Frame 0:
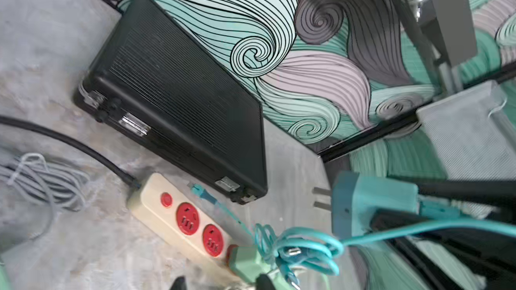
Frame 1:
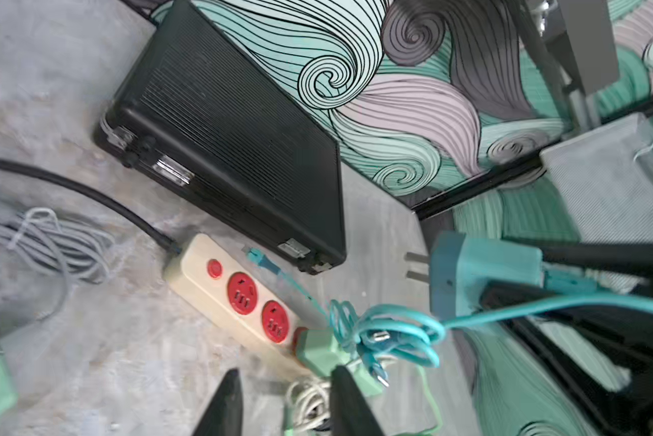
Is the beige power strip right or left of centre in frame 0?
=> left
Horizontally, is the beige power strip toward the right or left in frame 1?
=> left
